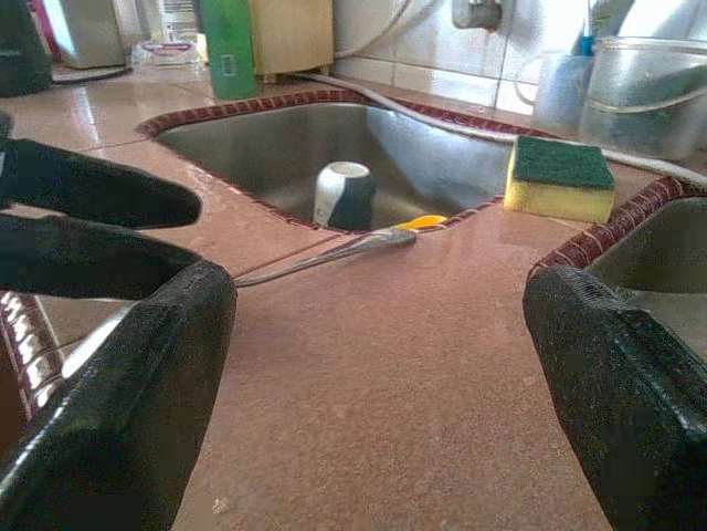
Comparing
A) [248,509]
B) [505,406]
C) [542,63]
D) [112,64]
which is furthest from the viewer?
[112,64]

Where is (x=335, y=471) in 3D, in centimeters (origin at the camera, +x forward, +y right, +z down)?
(14.5, -0.6, 7.0)

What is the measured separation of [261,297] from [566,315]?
16.9cm

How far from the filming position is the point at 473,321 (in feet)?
0.690

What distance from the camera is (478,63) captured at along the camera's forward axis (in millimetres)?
601

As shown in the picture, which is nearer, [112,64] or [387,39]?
[387,39]

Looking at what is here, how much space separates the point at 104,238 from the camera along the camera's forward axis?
153 mm

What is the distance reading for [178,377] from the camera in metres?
0.069

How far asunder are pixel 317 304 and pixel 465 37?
525 mm

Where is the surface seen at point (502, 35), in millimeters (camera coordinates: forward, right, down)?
(564, 188, -280)

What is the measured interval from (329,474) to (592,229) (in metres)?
0.243

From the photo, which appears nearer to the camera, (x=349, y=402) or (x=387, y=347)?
(x=349, y=402)

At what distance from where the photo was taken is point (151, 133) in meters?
0.510

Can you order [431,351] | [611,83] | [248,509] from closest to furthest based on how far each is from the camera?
[248,509]
[431,351]
[611,83]

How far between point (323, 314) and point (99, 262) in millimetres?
99

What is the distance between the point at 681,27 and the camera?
433mm

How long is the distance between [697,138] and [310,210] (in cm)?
46.0

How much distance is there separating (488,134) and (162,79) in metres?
0.574

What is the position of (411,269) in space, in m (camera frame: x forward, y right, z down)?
(0.250, 0.032, 0.007)

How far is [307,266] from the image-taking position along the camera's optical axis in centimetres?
25.2

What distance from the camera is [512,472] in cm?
14.4

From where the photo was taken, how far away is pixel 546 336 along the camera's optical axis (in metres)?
0.089

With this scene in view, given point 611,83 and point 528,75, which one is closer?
point 611,83
